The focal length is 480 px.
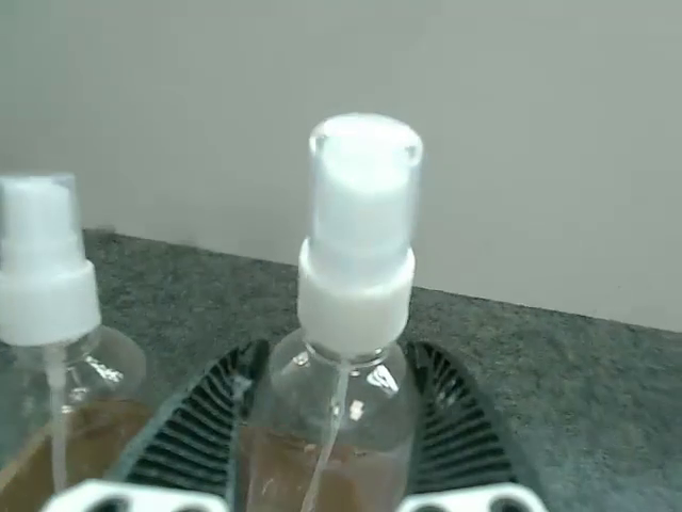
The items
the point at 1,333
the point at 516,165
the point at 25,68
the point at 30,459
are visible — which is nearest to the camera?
the point at 1,333

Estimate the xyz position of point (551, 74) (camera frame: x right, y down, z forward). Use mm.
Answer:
(100, -92, 244)

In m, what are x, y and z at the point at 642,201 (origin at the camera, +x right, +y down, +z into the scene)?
(0.162, -0.031, 0.270)

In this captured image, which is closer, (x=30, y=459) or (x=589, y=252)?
(x=30, y=459)

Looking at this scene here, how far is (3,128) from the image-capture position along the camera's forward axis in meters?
0.328

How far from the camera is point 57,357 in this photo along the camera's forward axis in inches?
4.83

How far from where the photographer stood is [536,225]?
0.290 metres

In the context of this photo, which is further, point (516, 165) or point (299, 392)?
point (516, 165)

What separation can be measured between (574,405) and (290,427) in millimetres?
201

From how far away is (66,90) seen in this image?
0.304m

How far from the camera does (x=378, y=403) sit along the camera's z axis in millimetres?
103

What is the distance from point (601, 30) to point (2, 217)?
253mm

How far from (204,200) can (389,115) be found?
14.0 cm

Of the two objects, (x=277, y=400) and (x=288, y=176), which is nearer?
(x=277, y=400)

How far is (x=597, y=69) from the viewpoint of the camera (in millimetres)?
239

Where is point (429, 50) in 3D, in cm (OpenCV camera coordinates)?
(4.0, -10.7, 25.0)

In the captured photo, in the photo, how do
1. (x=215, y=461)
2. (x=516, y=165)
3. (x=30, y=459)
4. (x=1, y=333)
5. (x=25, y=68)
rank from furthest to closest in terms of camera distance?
(x=25, y=68)
(x=516, y=165)
(x=30, y=459)
(x=1, y=333)
(x=215, y=461)

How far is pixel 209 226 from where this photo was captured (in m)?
0.339

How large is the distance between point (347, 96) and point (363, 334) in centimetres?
20.6

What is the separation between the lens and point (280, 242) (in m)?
0.333

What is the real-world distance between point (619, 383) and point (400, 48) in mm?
219

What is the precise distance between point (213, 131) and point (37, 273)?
0.201 meters

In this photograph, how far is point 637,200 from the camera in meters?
0.270
